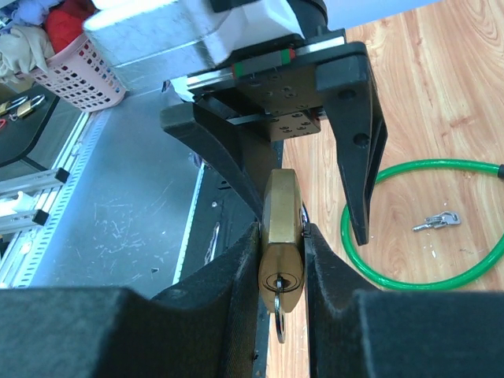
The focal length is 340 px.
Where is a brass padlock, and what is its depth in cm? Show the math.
Location: (31, 104)
Endpoints: (10, 119), (44, 96)
Span in pixels = √((44 − 10)² + (119 − 96)²) = 41 px
True span ≈ 13.7 cm
Depth = focal length × true span ÷ span in pixels = 340 × 13.7 ÷ 41 = 113.6 cm
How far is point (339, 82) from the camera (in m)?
0.14
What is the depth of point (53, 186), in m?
0.78
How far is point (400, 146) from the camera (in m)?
0.51
